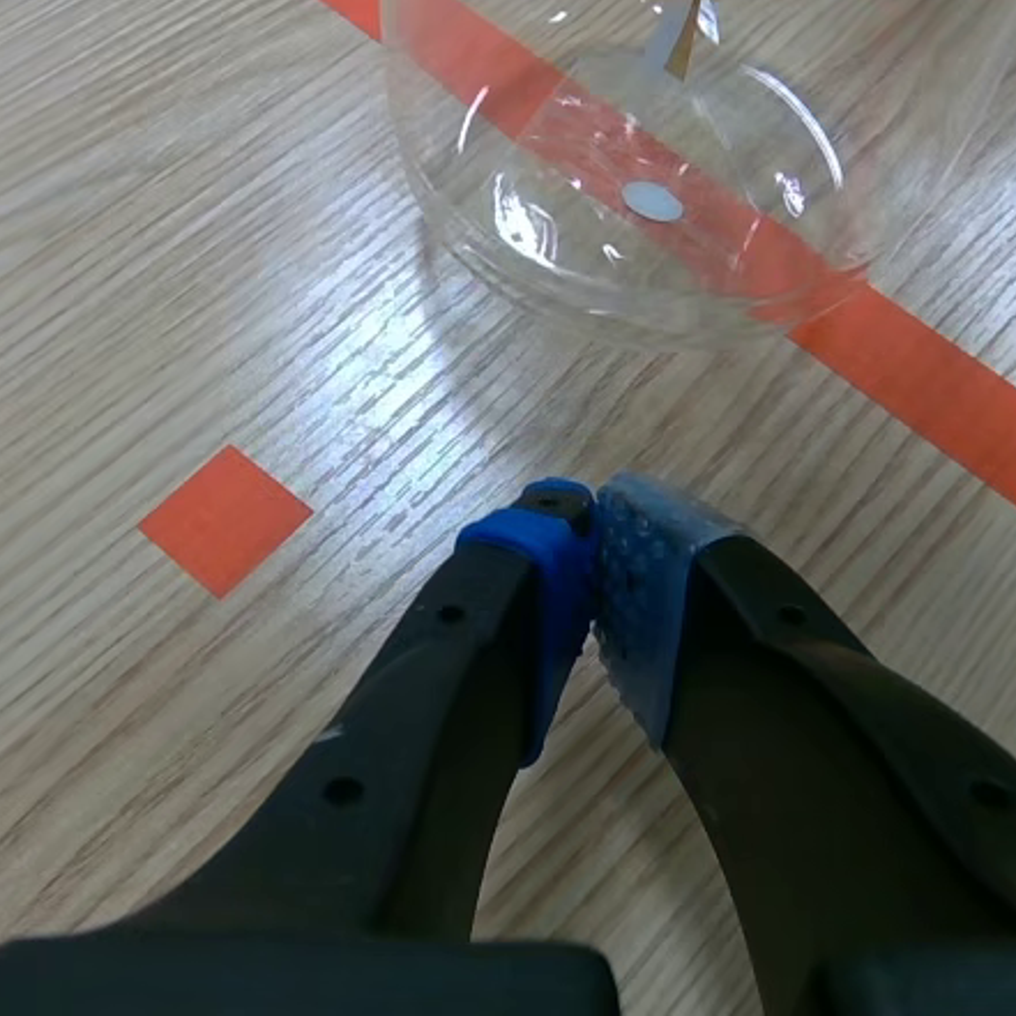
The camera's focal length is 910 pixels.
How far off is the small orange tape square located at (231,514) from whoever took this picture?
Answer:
Maybe 145 mm.
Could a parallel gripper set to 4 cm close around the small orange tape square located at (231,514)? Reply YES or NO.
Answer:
YES
